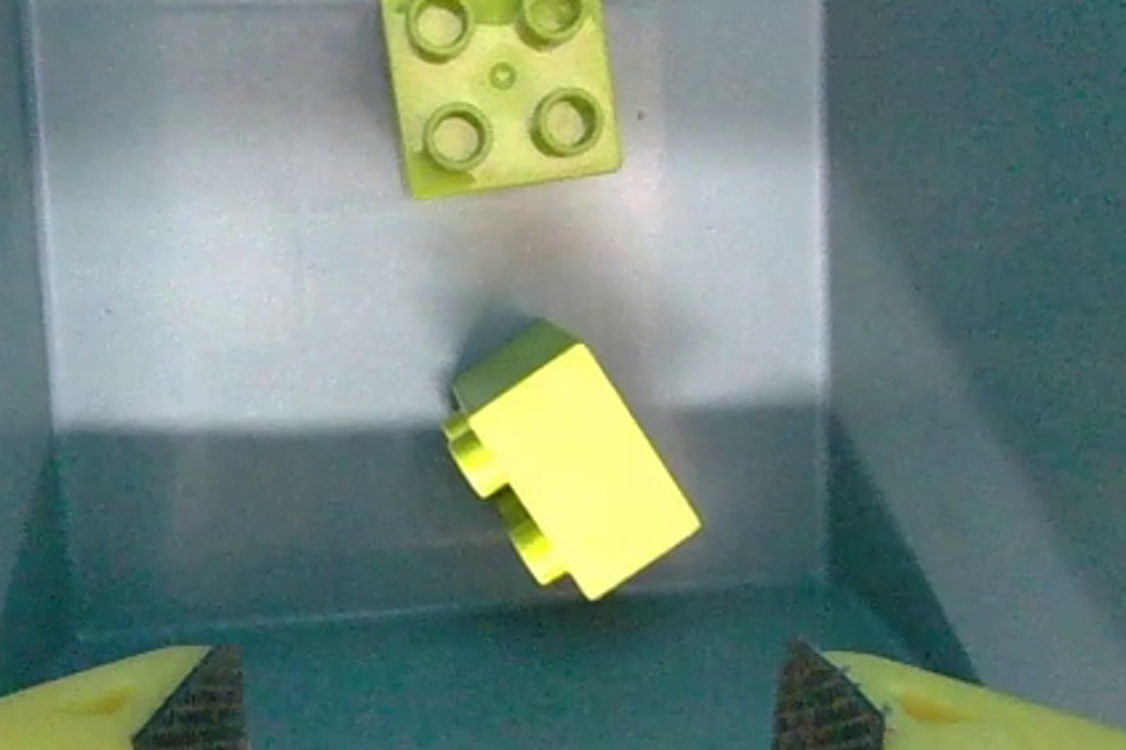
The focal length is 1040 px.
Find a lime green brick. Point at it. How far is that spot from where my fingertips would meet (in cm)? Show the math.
Where the fingertips would meet: pixel (512, 703), depth ≈ 9.3 cm
Lime green brick: pixel (494, 49), depth ≈ 14.8 cm
Forward = object depth − fingertip depth = 14.8 − 9.3 = 5.5 cm
Right of the fingertips ≈ -0.2 cm
Down from the fingertips ≈ -7.3 cm
Total distance = √(forward² + right² + down²) = √(5.5² + (-0.2)² + (-7.3)²) = 9.1 cm
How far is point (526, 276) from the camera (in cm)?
17.2
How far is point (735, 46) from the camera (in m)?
0.173
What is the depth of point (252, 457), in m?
0.170
